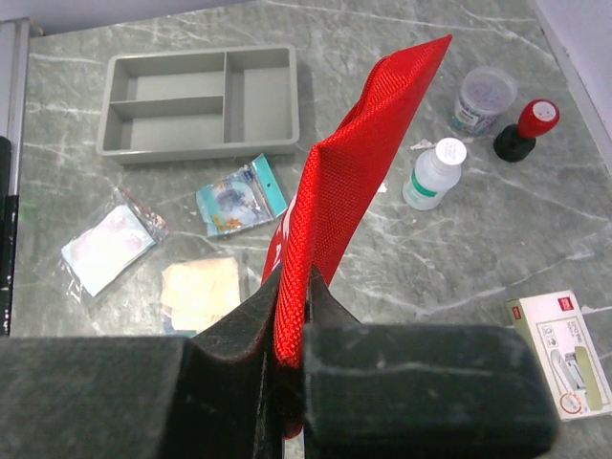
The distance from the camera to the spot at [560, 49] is 505 mm.
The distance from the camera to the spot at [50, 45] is 526 mm.
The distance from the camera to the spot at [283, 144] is 429 mm.
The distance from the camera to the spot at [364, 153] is 135 mm.
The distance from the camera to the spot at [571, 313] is 359 mm.
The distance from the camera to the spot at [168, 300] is 401 mm.
